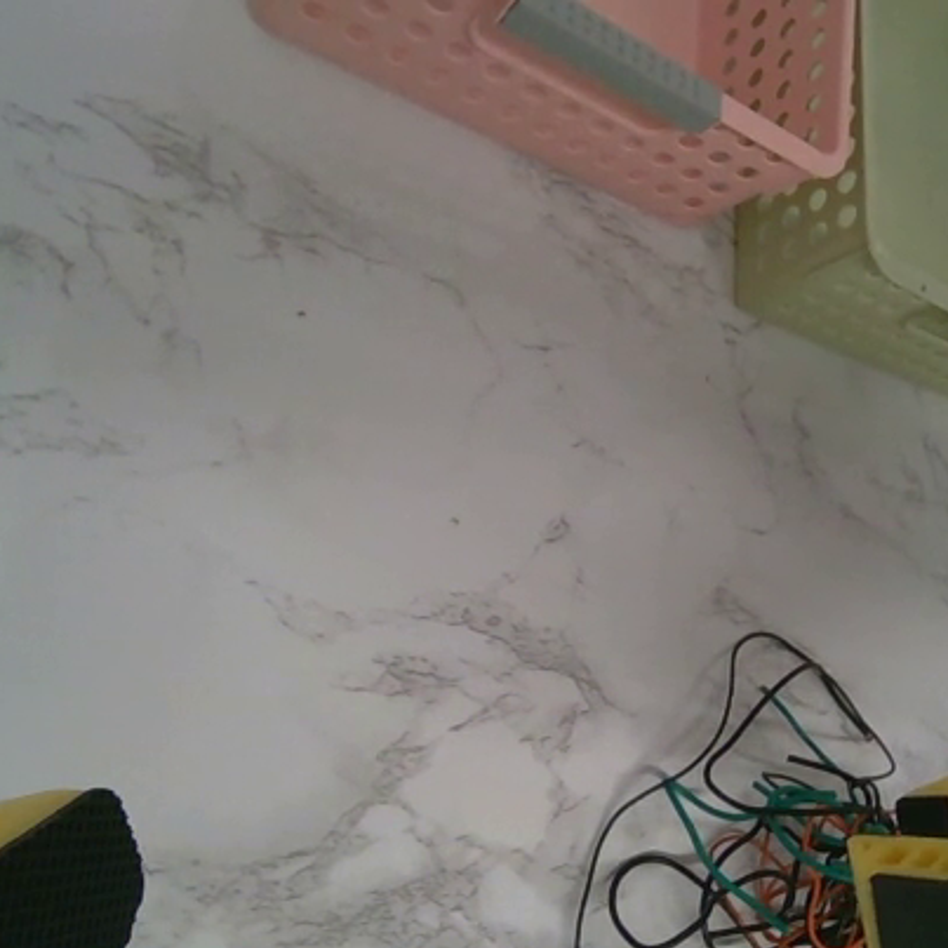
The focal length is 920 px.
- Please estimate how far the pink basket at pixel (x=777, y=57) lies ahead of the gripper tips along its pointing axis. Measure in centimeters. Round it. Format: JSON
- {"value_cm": 37}
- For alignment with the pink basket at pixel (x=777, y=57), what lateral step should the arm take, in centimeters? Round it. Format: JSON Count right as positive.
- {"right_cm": 8}
